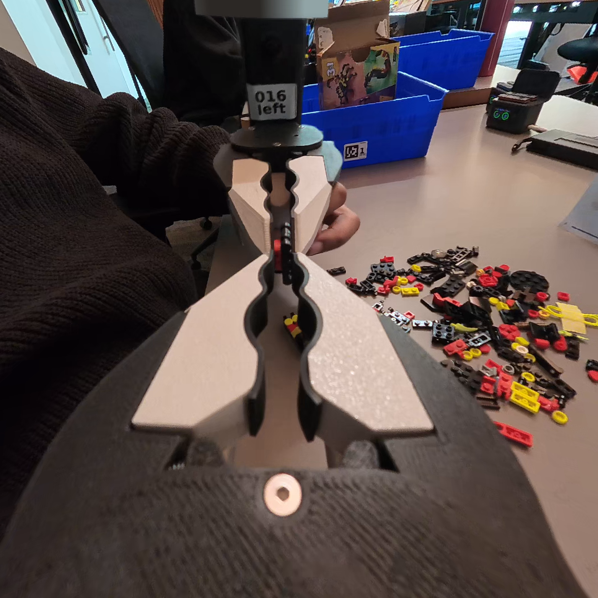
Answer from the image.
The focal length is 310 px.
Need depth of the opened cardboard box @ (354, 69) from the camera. That's 20.9 in.
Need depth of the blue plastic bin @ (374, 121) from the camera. That's 19.2 in.
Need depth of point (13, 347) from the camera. That's 6.5 in.
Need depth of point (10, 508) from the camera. That's 6.4 in.
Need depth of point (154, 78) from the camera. That's 41.1 in.
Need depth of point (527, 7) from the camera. That's 86.1 in.
